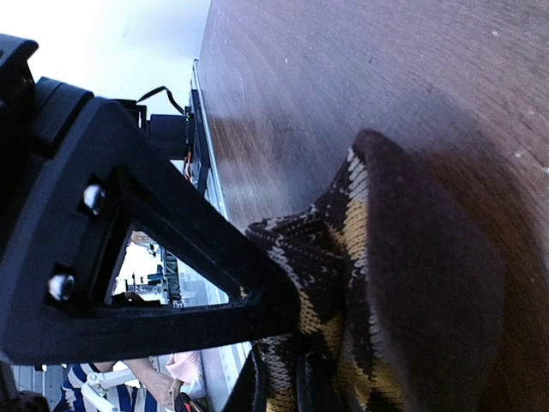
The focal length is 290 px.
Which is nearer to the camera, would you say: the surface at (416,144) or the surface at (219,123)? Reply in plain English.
I'd say the surface at (416,144).
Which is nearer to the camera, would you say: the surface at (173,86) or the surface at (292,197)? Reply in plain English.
I'd say the surface at (292,197).
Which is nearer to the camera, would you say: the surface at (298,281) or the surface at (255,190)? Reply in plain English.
I'd say the surface at (298,281).
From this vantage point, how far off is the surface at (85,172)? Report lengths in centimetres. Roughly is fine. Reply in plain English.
I'd say 6 cm.
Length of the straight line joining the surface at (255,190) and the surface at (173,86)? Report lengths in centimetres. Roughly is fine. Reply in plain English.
Just about 48 cm.
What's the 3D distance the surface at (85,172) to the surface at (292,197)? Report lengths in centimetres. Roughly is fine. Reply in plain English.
Around 8 cm.
